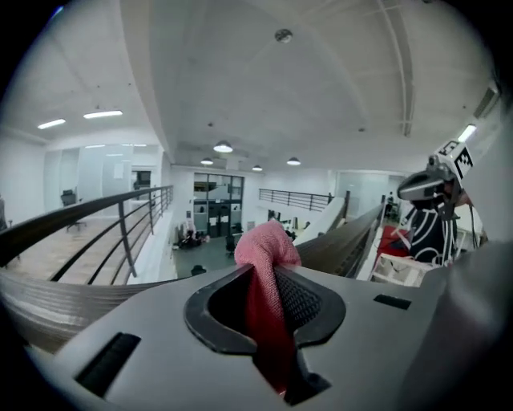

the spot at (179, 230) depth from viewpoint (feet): 20.7
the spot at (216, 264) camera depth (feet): 17.7
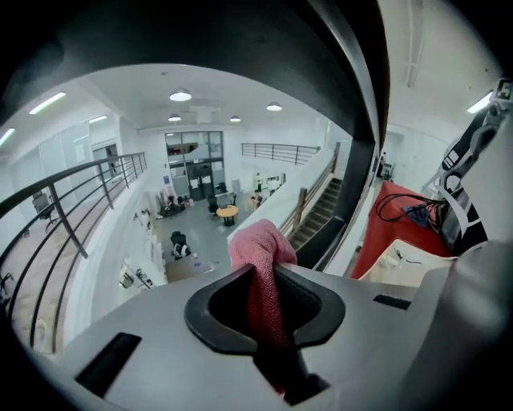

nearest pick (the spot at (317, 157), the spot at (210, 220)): spot at (317, 157)
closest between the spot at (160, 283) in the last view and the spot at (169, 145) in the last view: spot at (160, 283) in the last view
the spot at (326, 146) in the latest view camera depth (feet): 16.4
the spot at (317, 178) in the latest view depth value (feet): 11.1
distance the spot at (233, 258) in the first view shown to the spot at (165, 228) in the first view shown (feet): 14.9
